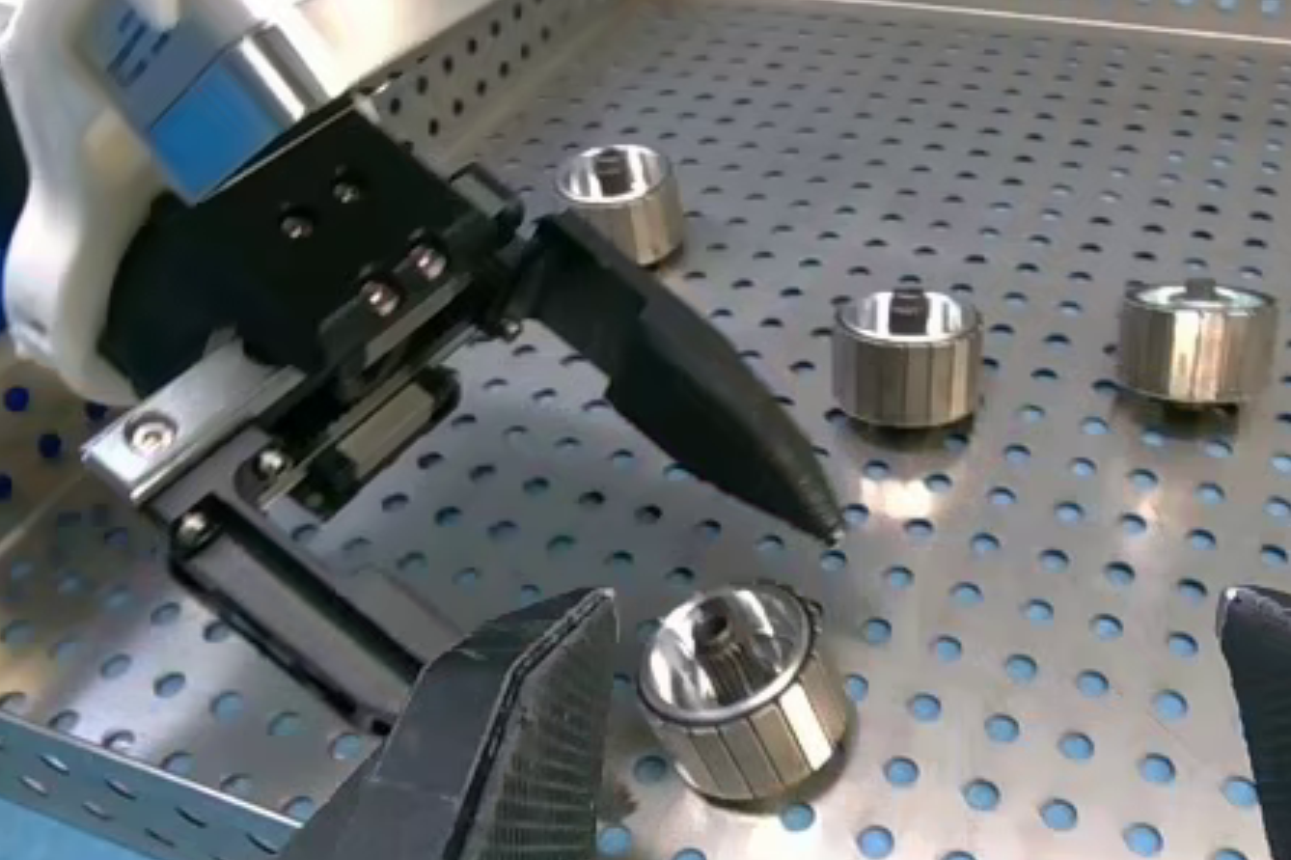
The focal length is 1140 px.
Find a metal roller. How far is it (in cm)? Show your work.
Pixel: (736, 684)
Opposite edges: (708, 592), (775, 795)
Size in pixels = √((775 - 708)² + (795 - 592)²) = 214 px
Actual size ≈ 4.0 cm
Distance from the camera = focal length · actual size / size in pixels = 1140 · 4.0 / 214 = 21.3 cm
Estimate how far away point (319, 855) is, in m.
0.066
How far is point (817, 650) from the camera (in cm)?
21.4
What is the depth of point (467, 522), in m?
0.265
